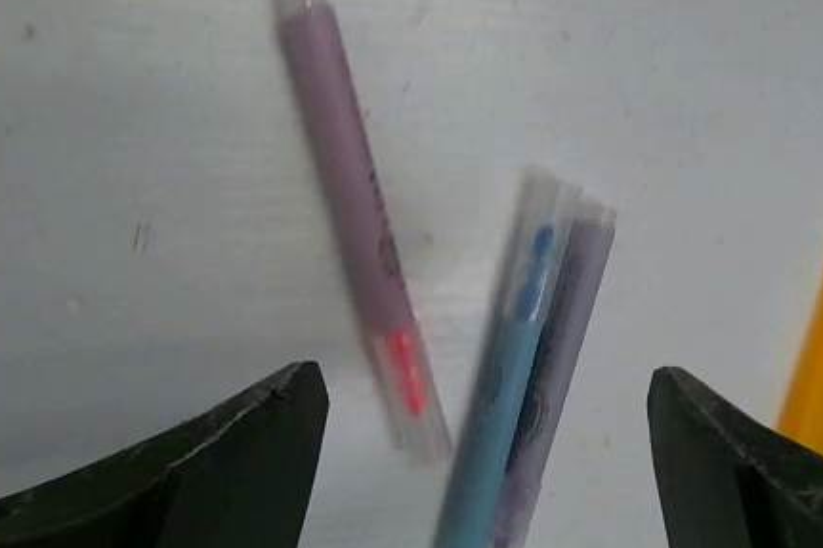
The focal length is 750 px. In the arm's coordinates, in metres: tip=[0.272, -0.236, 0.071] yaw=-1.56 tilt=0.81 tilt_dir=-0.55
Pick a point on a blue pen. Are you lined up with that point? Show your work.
Blue pen: at (497, 407)
Spot straight below the gripper: (398, 326)
Offset right in the picture ~ 0.028 m
Offset up in the picture ~ -0.026 m
Picture right, in the arm's axes = (cos(yaw), sin(yaw)) = (cos(-1.56), sin(-1.56)) = (0.011, -1.000)
Picture up, in the arm's axes = (-sin(yaw), cos(yaw)) = (1.000, 0.011)
Move = offset right * picture right + offset up * picture up = 0.028 * (0.011, -1.000) + (-0.026) * (1.000, 0.011) = (-0.026, -0.028) m
Target = tip + move = (0.272, -0.236) + (-0.026, -0.028) = (0.246, -0.264) m
Length of the move = sqrt((-0.026)**2 + (-0.028)**2) = 0.038 m
Lined up (within 0.02 m)? 0.038 >= 0.02, so no
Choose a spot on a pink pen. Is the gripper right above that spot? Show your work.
Pink pen: at (359, 231)
Spot straight below the gripper: (398, 326)
Offset right in the picture ~ -0.010 m
Offset up in the picture ~ 0.026 m
Picture right, in the arm's axes = (cos(yaw), sin(yaw)) = (cos(-1.56), sin(-1.56)) = (0.011, -1.000)
Picture up, in the arm's axes = (-sin(yaw), cos(yaw)) = (1.000, 0.011)
Move = offset right * picture right + offset up * picture up = -0.010 * (0.011, -1.000) + 0.026 * (1.000, 0.011) = (0.026, 0.010) m
Target = tip + move = (0.272, -0.236) + (0.026, 0.010) = (0.298, -0.226) m
Length of the move = sqrt(0.026**2 + 0.010**2) = 0.028 m
Lined up (within 0.02 m)? 0.028 >= 0.02, so no
